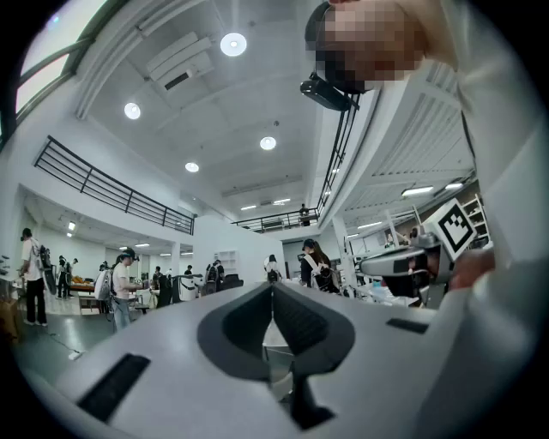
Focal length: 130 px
How far back from the lens is the spot at pixel 270,188, in m? No need to be exact.
=> ~8.1m
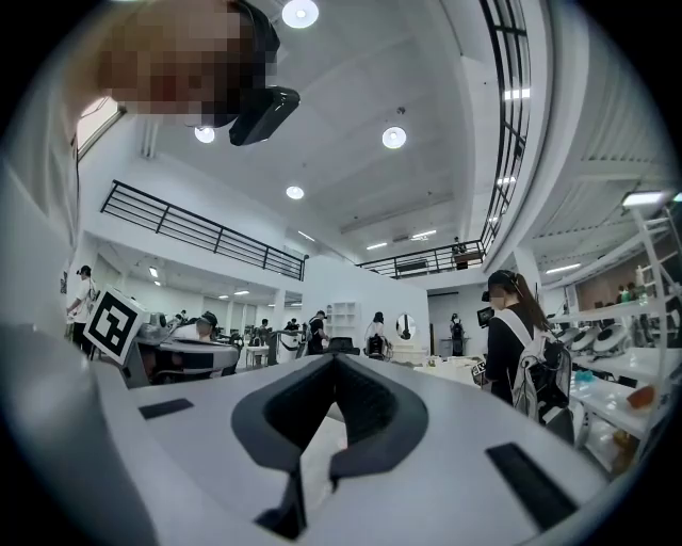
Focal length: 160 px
How far back from the lens is the spot at pixel 477,195, in m? No need to be exact.
=> ~4.0m
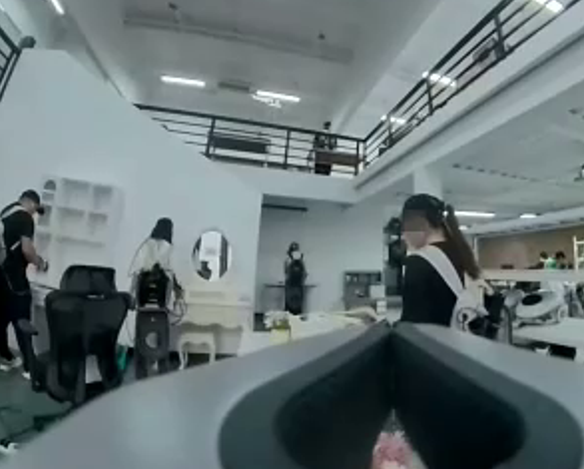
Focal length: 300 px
How far back from the lens is the spot at pixel 421,142, in m? No need to be exact.
=> ~3.1m
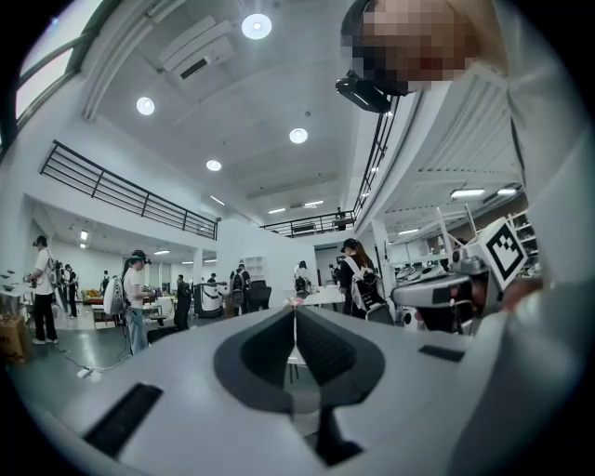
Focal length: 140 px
How far back from the lens is the spot at pixel 363,211, in m? No need to be exact.
=> ~3.8m
